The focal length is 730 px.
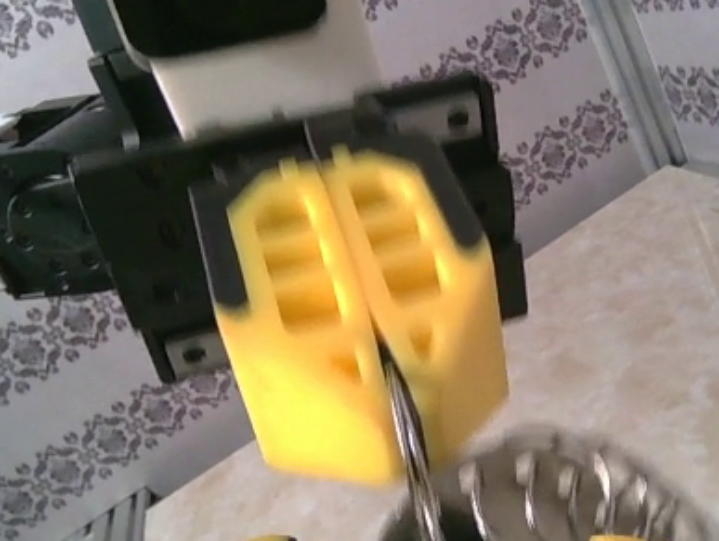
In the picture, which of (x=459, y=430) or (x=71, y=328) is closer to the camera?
(x=459, y=430)

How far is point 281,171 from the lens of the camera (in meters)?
0.151

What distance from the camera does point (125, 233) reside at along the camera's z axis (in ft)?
0.563

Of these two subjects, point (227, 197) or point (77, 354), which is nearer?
point (227, 197)

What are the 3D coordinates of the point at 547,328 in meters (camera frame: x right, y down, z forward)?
(0.180, 0.055, 0.684)

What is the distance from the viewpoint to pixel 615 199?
0.823 m

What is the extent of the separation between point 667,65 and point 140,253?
75.4cm

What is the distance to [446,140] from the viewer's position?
0.189 m

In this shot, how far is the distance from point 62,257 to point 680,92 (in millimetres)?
719

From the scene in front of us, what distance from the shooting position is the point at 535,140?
0.840 m

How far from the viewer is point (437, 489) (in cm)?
11.5

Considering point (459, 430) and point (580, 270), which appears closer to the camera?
point (459, 430)

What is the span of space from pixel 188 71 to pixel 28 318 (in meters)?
0.685

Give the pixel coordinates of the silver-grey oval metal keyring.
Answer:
(417, 484)

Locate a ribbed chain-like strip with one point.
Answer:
[578, 502]

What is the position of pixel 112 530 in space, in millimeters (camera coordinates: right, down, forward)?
(-265, 281, 808)

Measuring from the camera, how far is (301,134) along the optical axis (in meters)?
0.170

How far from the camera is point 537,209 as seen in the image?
2.832ft

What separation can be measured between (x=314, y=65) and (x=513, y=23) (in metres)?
0.687
